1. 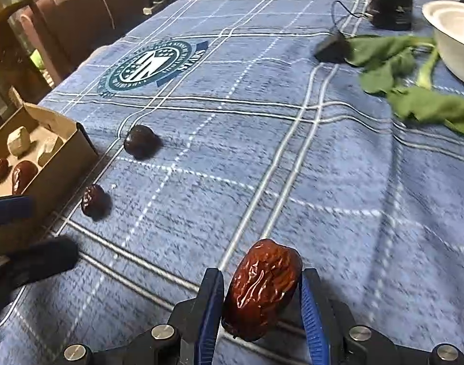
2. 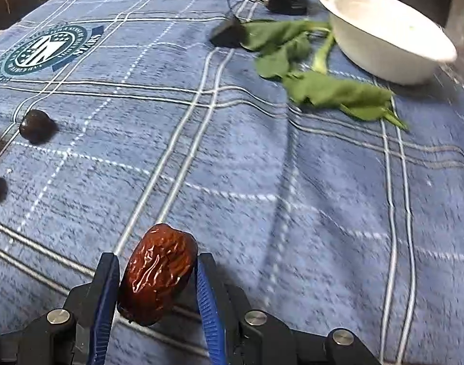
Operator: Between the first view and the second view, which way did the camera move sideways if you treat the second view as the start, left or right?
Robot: Left
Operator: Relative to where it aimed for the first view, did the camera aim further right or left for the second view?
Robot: Right
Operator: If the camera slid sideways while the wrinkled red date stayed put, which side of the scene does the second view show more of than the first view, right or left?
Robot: Right
